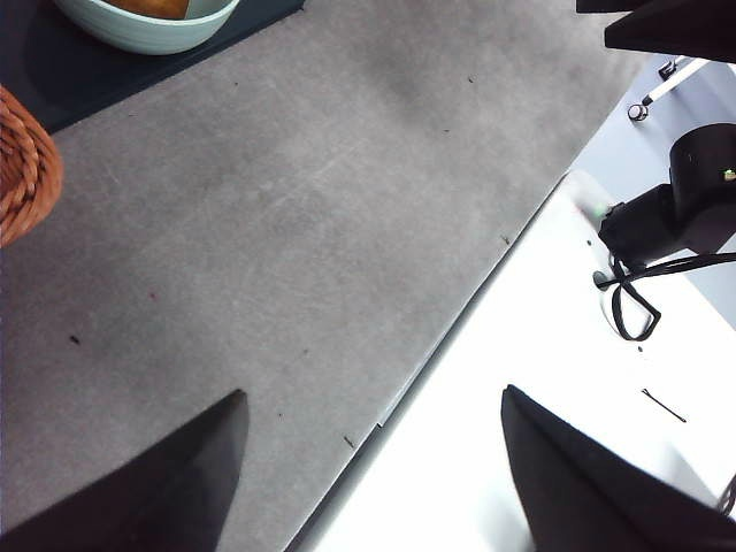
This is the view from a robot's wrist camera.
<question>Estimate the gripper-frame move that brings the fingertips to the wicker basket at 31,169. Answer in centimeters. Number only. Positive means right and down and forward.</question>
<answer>-14.6, -3.6, 11.7</answer>
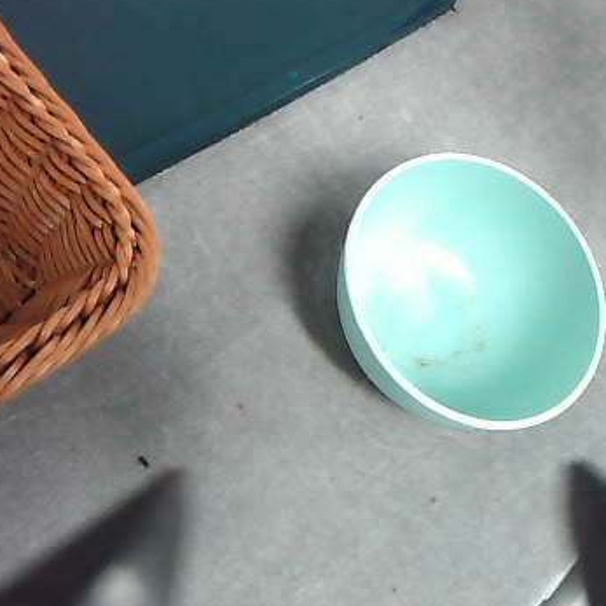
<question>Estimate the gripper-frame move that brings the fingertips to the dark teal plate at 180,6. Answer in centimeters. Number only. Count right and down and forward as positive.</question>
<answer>-9.5, -6.8, 29.7</answer>
